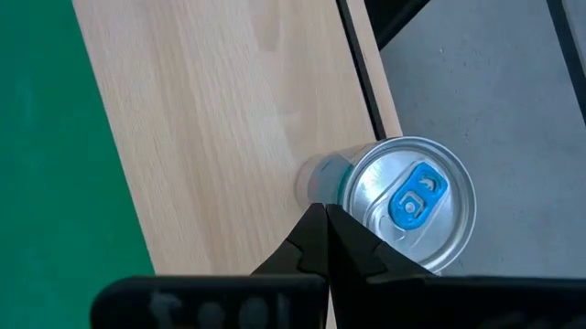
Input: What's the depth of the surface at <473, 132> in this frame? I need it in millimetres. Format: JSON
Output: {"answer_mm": 1137}
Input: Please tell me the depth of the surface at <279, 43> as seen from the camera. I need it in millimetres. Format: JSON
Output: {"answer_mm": 236}
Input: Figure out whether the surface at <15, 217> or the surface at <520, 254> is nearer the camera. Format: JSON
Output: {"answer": "surface at <15, 217>"}
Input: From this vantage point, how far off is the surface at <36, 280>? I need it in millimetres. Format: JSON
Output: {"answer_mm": 248}
